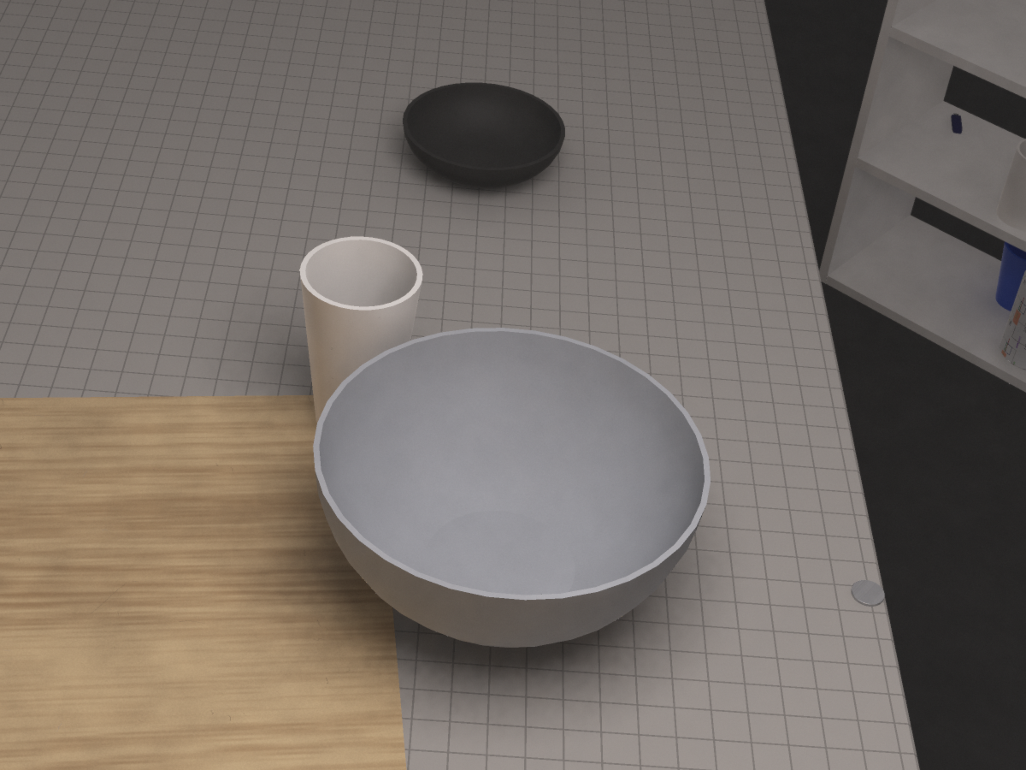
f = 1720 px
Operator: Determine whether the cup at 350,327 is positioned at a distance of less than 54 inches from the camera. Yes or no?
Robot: yes
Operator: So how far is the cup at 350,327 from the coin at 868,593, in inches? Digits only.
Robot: 12.3
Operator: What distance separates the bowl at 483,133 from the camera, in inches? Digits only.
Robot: 48.8
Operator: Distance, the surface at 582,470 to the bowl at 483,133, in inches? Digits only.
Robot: 14.7
